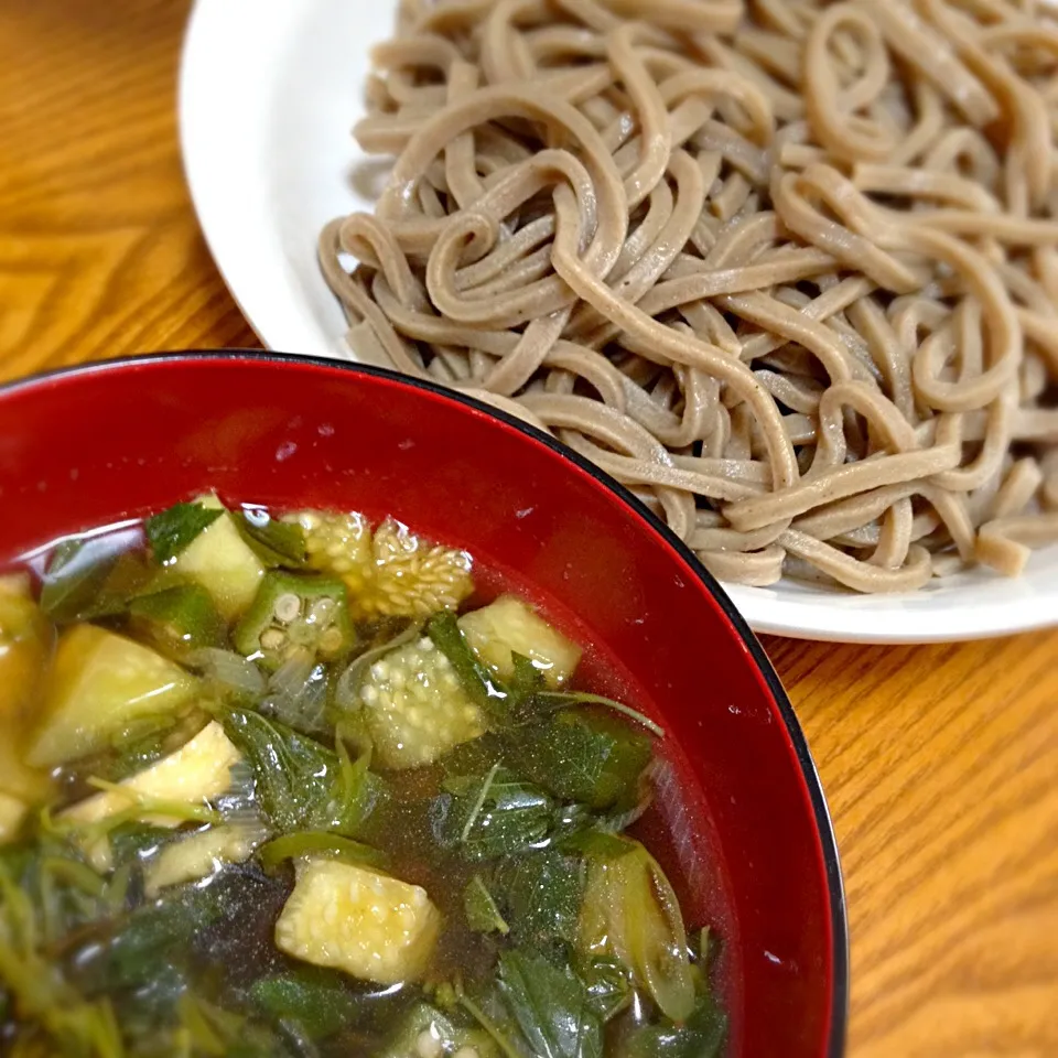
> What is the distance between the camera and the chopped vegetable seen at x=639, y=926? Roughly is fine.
21 centimeters
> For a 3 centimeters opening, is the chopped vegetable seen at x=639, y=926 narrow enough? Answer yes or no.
Yes
